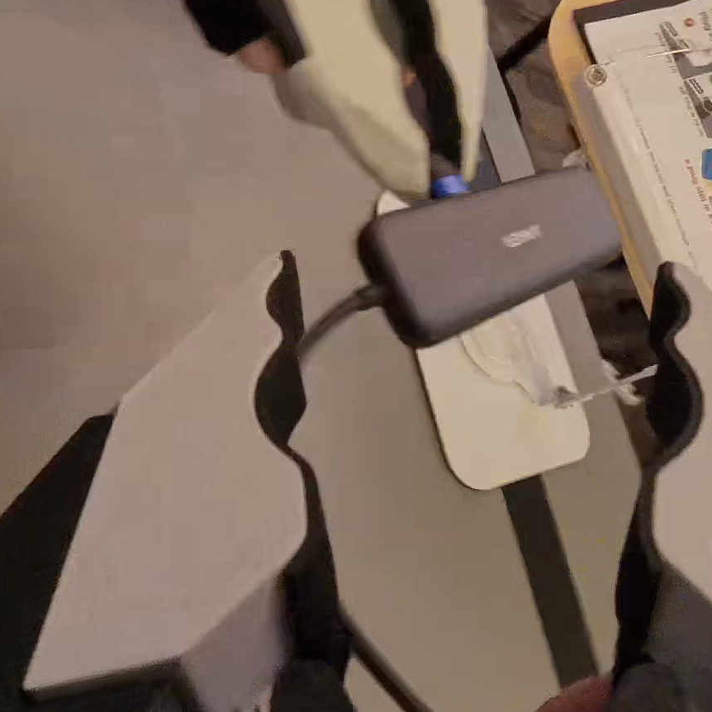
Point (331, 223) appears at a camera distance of 17.7 in.
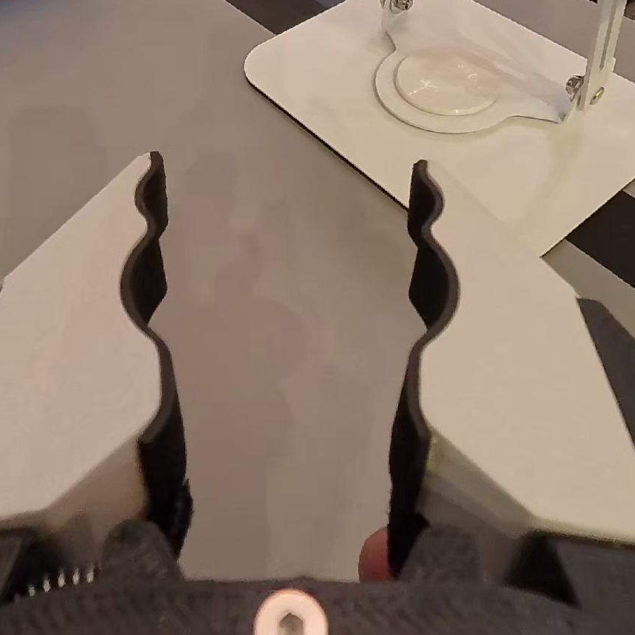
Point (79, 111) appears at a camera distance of 13.9 in.
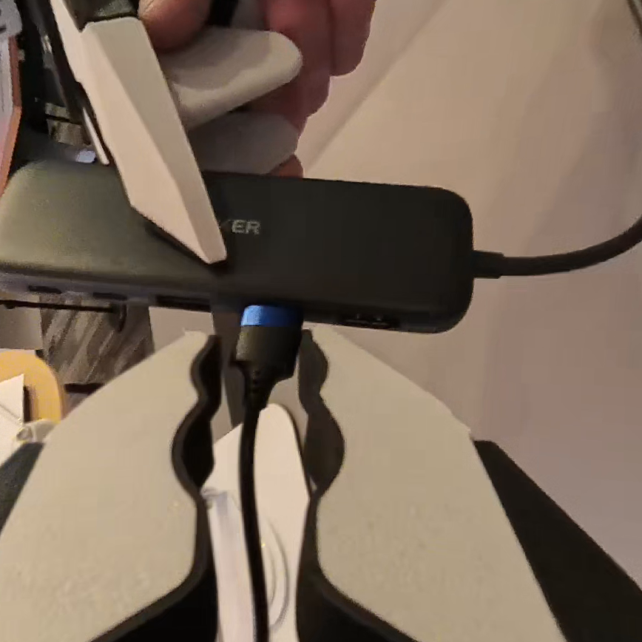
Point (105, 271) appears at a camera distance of 5.5 in.
